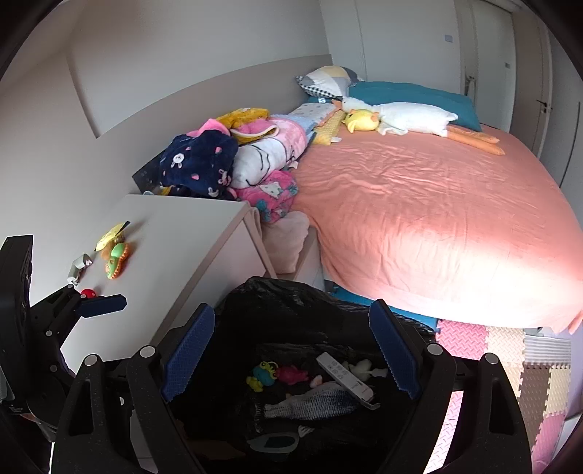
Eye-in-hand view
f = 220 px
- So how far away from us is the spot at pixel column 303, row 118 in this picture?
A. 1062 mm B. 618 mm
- A. 1062 mm
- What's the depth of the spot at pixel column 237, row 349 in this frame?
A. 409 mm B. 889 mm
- A. 409 mm
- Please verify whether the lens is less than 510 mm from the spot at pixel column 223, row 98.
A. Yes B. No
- B. No
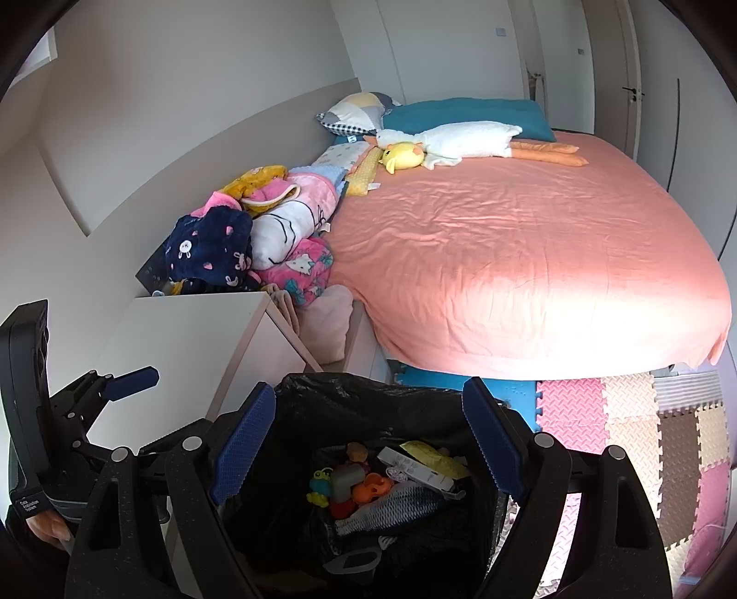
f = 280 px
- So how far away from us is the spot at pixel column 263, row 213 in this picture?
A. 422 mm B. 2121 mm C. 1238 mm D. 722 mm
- D. 722 mm
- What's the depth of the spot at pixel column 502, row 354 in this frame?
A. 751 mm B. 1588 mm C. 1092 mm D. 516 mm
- A. 751 mm
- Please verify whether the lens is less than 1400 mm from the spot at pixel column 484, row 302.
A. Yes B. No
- A. Yes
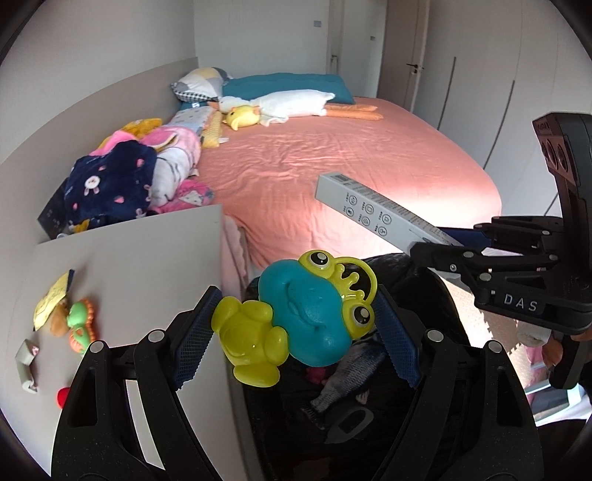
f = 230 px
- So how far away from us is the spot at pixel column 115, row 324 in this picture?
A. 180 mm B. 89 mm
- A. 180 mm
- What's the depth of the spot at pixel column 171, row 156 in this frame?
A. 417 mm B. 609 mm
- B. 609 mm
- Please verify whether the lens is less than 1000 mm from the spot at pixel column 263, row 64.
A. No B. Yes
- A. No
